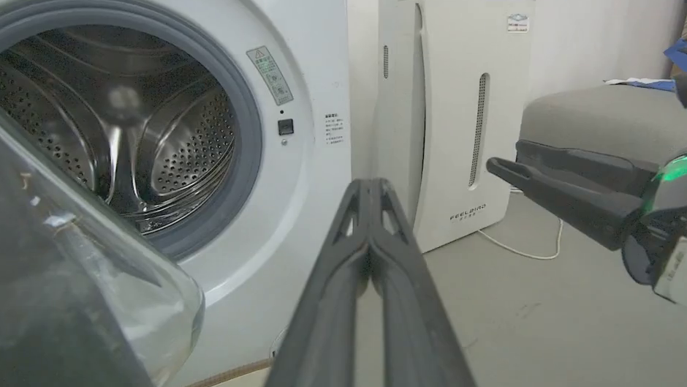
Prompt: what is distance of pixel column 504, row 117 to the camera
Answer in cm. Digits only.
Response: 92.4

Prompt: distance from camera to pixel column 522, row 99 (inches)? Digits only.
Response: 36.4

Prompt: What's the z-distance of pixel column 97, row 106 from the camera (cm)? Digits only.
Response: 71.8

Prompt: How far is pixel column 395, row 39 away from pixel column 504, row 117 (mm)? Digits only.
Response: 367

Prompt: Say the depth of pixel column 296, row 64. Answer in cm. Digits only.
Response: 47.2

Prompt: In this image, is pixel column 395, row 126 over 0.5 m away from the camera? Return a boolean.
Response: true

